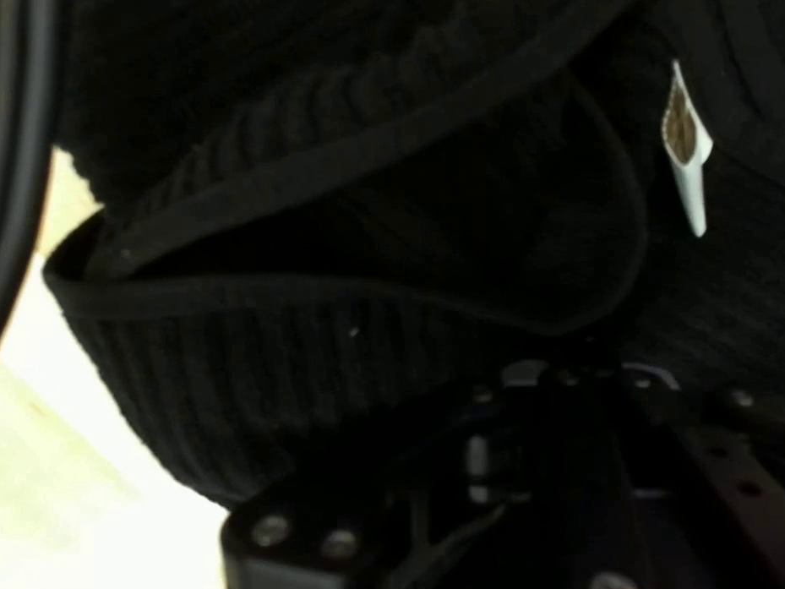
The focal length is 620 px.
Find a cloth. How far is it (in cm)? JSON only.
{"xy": [370, 154], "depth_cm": 12.1}
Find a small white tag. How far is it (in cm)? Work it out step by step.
Pixel: (685, 137)
Edge pixels: (668, 155), (711, 141)
Size in the image = √((711 − 668)² + (155 − 141)²) = 45 px
Real size ≈ 1.1 cm
Distance = focal length × real size ÷ size in the image = 620 × 1.1 ÷ 45 = 15.2 cm
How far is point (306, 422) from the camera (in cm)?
13.0
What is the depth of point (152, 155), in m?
0.14
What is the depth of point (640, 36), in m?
0.15
